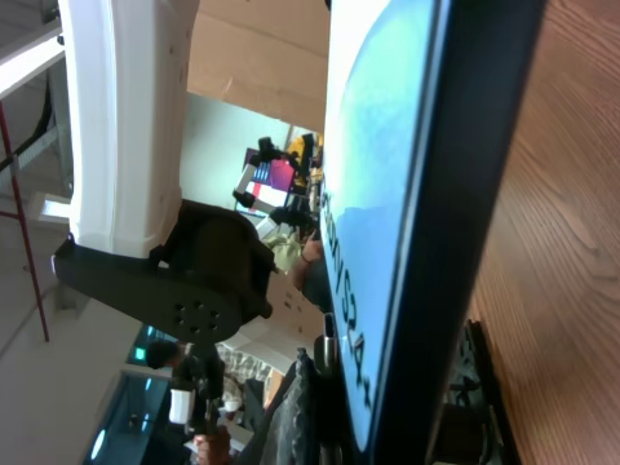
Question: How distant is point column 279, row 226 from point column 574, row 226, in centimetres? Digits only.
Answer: 200.6

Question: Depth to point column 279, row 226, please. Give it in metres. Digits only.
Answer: 2.385

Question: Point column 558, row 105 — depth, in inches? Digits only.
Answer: 20.0

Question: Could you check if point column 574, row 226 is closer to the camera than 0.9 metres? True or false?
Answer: true

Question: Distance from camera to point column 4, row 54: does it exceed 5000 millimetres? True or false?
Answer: false

